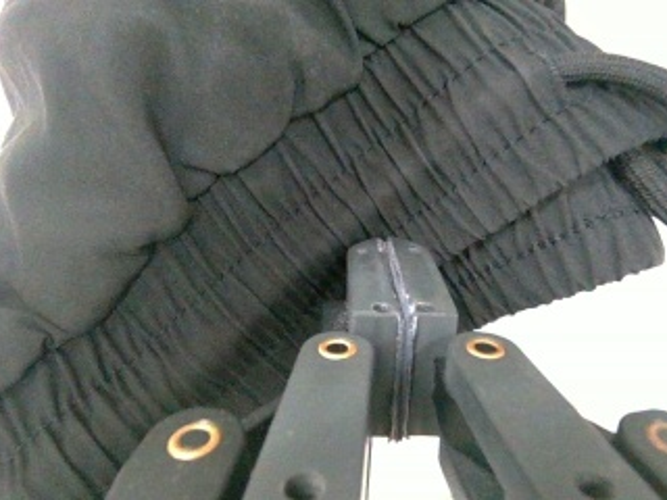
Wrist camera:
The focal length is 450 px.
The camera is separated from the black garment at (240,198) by 0.101 m.
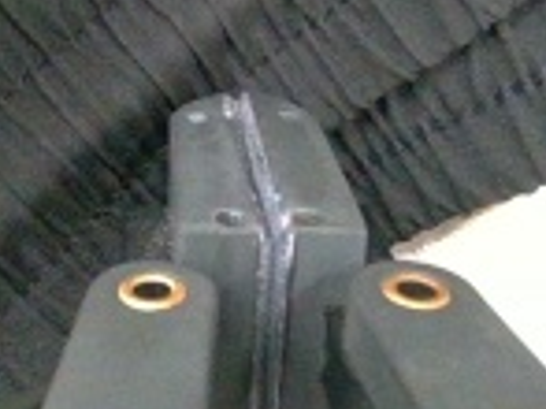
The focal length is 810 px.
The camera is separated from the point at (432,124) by 0.102 m.
